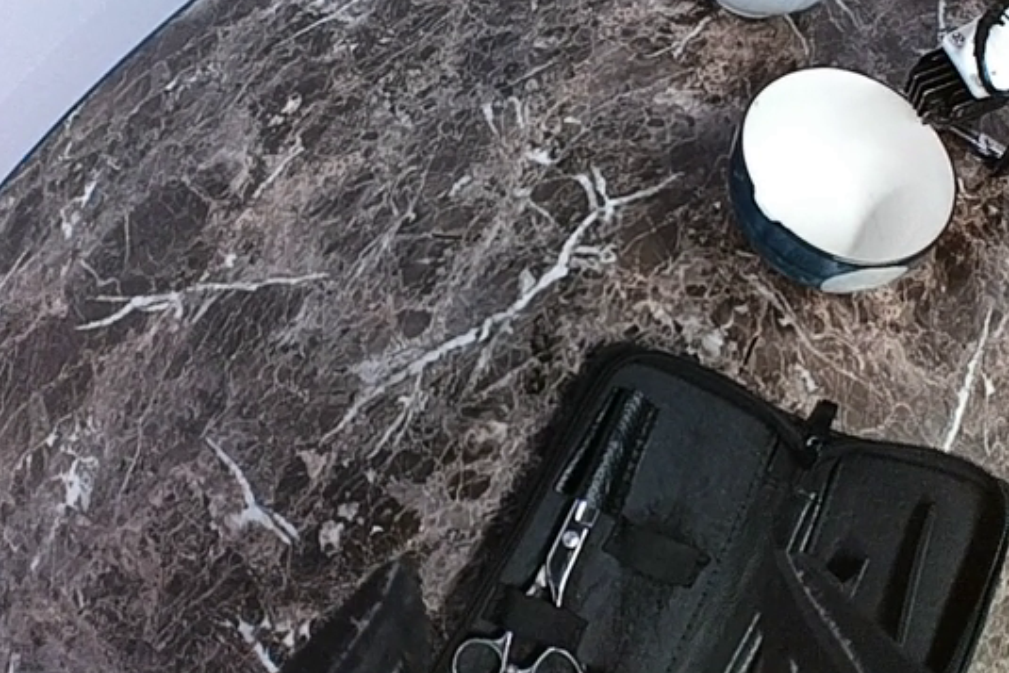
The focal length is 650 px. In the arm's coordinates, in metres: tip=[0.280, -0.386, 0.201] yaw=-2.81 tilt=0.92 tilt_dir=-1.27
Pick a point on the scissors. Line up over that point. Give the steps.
Scissors: at (555, 664)
Going straight down, the gripper lands at: (578, 579)
Gap right in the image ≈ -0.010 m
Gap up in the image ≈ -0.037 m
Image right, in the arm's axes = (cos(yaw), sin(yaw)) = (cos(-2.81), sin(-2.81)) = (-0.946, -0.326)
Image up, in the arm's axes = (-sin(yaw), cos(yaw)) = (0.326, -0.946)
Move = gap right · image right + gap up · image up = -0.010 · (-0.946, -0.326) + (-0.037) · (0.326, -0.946) = (-0.003, 0.038) m
New position = tip + move = (0.280, -0.386) + (-0.003, 0.038) = (0.277, -0.348) m
Length of the move = √((-0.003)² + 0.038²) = 0.038 m
Lined up to begin with (within 0.02 m)? 0.038 ≥ 0.02, so no
